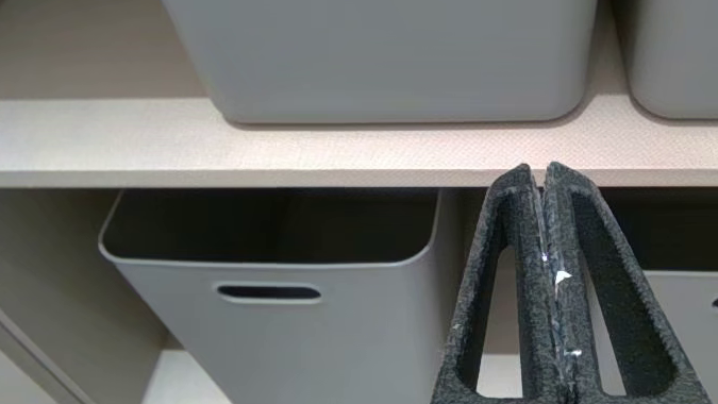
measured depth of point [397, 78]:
40 centimetres
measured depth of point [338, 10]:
37 centimetres
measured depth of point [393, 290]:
52 centimetres
